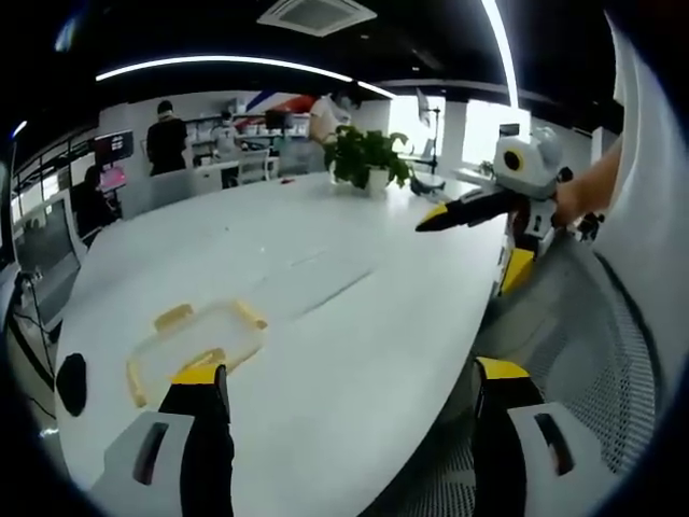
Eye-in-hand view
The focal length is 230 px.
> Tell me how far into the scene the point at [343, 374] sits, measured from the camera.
The depth of the point at [343, 374] is 21.9cm.
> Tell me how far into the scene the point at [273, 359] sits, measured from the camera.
The depth of the point at [273, 359] is 22.7cm.
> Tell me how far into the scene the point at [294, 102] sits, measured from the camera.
The depth of the point at [294, 102] is 467.1cm.
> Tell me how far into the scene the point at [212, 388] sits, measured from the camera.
The depth of the point at [212, 388] is 7.0cm.
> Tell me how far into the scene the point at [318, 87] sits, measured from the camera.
The depth of the point at [318, 87] is 458.8cm.
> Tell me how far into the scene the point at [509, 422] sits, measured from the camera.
The depth of the point at [509, 422] is 4.8cm.
